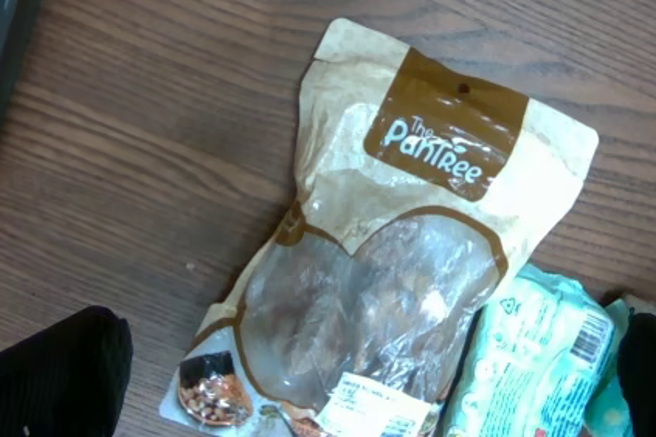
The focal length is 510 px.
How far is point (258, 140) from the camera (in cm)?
27.3
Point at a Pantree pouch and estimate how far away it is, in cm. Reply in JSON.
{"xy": [439, 163], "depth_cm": 25.1}
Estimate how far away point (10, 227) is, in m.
0.27
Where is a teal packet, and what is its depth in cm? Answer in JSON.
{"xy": [532, 366], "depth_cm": 27.0}
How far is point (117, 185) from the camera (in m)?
0.27
